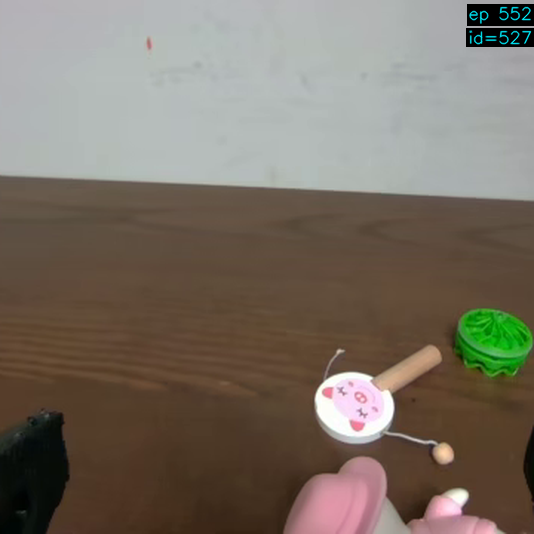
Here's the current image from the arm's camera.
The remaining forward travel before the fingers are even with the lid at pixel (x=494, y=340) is 0.212 m.
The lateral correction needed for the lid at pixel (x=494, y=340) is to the right.
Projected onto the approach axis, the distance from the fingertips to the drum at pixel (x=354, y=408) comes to 0.160 m.
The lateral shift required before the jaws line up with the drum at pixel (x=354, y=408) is 0.039 m right.
